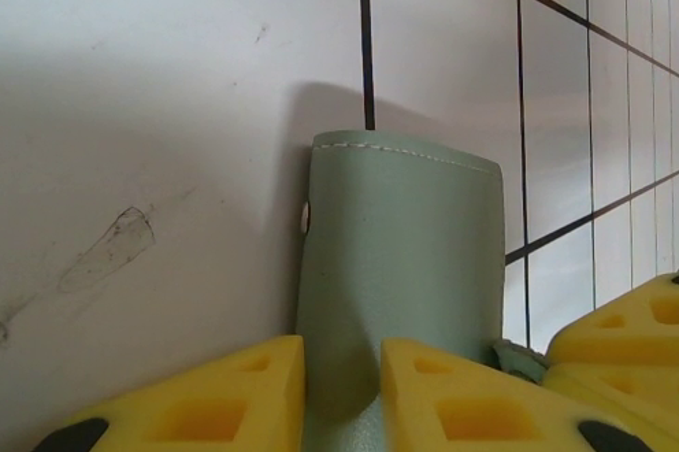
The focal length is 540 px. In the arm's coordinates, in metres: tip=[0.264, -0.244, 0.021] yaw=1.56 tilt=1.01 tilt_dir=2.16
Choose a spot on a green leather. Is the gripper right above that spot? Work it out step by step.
Green leather: pixel (405, 237)
Going straight down, the gripper lands at: (342, 362)
Gap right in the image ≈ 0.015 m
Gap up in the image ≈ 0.021 m
Image right, in the arm's axes = (cos(yaw), sin(yaw)) = (cos(1.56), sin(1.56)) = (0.011, 1.000)
Image up, in the arm's axes = (-sin(yaw), cos(yaw)) = (-1.000, 0.011)
Move = gap right · image right + gap up · image up = 0.015 · (0.011, 1.000) + 0.021 · (-1.000, 0.011) = (-0.021, 0.015) m
Goal = tip + move = (0.264, -0.244) + (-0.021, 0.015) = (0.243, -0.229) m
Distance to move = √((-0.021)² + 0.015²) = 0.026 m
Lined up (within 0.02 m)? 0.026 ≥ 0.02, so no
